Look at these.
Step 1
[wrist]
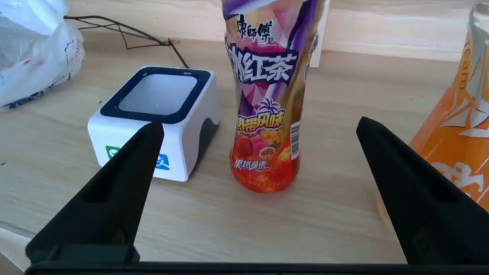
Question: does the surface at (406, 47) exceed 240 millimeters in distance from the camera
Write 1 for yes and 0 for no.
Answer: 1

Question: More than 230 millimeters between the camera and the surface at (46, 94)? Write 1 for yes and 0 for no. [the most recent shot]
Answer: 1

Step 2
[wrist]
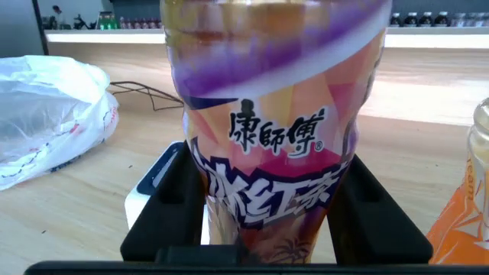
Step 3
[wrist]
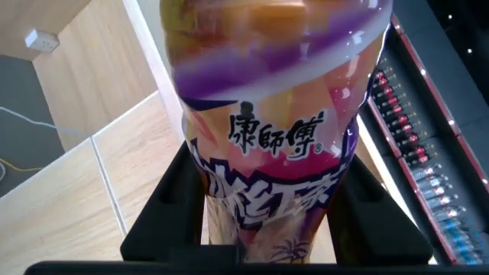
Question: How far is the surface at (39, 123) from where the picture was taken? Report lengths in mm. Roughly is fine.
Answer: 1105 millimeters

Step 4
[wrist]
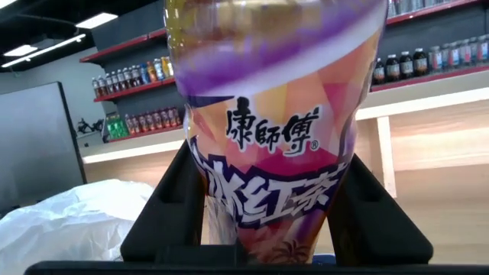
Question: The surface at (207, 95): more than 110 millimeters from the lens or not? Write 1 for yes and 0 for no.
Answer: 0

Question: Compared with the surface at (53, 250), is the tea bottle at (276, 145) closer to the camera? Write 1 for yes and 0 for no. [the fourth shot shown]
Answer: 1

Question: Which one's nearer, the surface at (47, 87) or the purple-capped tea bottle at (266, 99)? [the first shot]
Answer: the purple-capped tea bottle at (266, 99)

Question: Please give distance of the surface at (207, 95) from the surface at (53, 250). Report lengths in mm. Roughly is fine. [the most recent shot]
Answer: 599 millimeters

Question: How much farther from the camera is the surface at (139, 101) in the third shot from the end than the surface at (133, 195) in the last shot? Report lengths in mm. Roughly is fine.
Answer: 181 millimeters

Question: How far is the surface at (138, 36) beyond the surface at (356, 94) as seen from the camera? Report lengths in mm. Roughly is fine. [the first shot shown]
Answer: 260 millimeters

